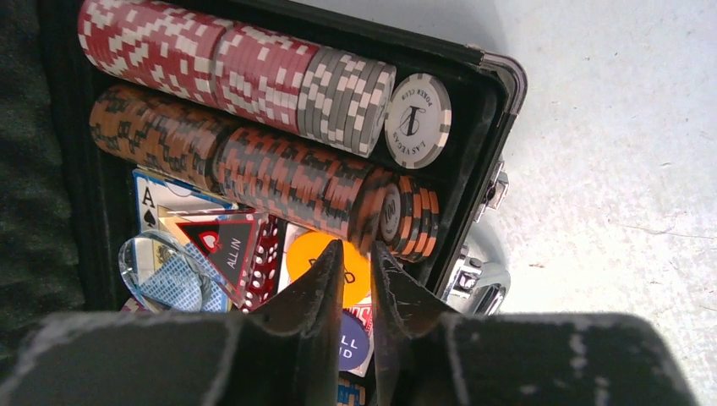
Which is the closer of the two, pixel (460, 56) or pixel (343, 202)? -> Pixel (460, 56) sits closer.
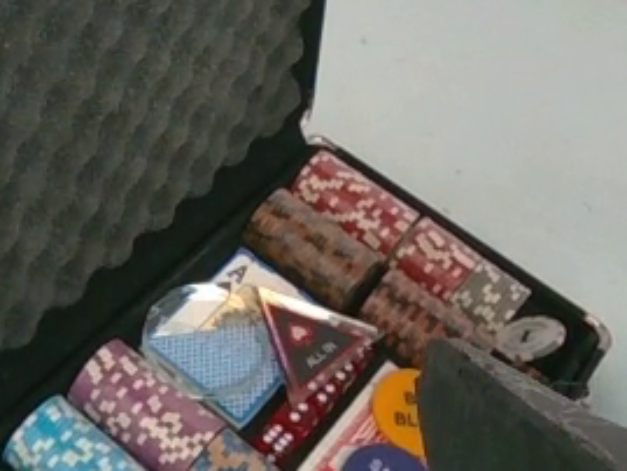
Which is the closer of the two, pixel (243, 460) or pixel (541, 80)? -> Pixel (243, 460) sits closer.
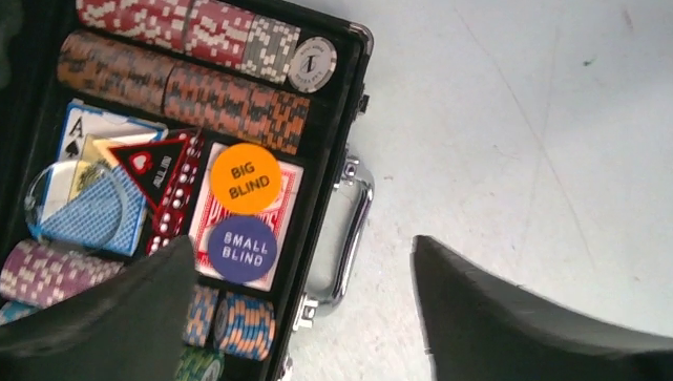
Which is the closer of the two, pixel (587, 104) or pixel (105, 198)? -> Pixel (105, 198) sits closer.
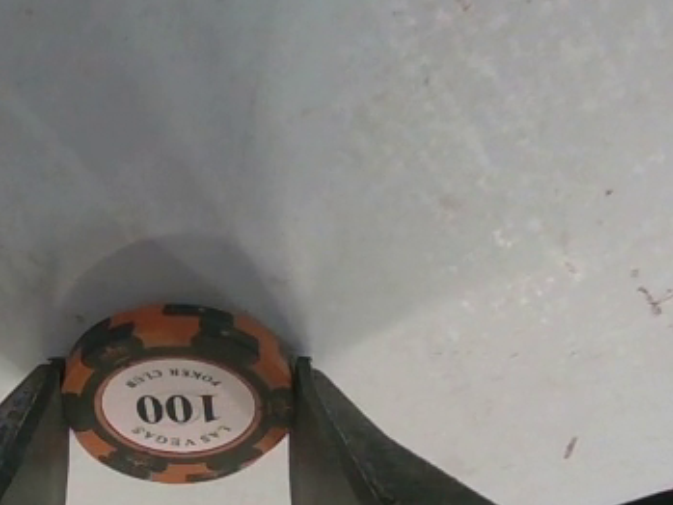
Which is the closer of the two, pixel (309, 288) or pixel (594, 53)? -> Pixel (594, 53) sits closer.
